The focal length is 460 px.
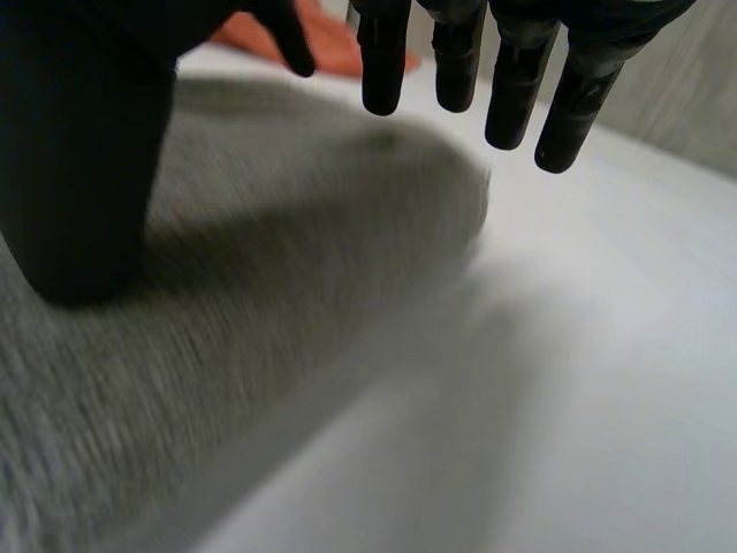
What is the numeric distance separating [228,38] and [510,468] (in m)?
0.523

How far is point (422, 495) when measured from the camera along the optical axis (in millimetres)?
130

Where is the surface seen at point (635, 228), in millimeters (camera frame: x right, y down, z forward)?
(192, -31, 320)

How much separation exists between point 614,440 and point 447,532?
77mm

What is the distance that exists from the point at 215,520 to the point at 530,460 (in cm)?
9.8

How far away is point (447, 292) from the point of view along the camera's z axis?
213 mm

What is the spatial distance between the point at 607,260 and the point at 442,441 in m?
0.183

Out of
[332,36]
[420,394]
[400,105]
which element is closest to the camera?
[420,394]

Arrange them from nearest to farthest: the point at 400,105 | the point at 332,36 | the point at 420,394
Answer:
the point at 420,394 → the point at 400,105 → the point at 332,36

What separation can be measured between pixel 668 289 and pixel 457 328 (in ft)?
0.487

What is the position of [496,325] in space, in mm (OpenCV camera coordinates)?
(58, 23, 200)

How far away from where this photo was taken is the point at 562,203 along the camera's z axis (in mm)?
330

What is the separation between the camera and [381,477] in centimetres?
13.2

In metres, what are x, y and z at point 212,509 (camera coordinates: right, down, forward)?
(-0.039, 0.061, 0.116)

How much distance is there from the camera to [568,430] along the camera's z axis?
0.525 feet

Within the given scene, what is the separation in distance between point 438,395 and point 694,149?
1.789 feet

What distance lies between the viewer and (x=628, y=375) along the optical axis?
0.190 metres

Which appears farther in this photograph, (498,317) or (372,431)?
(498,317)

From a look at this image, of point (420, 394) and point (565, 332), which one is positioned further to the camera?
point (565, 332)

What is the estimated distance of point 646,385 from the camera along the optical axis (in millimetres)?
187

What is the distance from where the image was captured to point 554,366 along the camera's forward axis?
186mm

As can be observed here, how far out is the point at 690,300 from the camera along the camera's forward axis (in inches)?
9.89
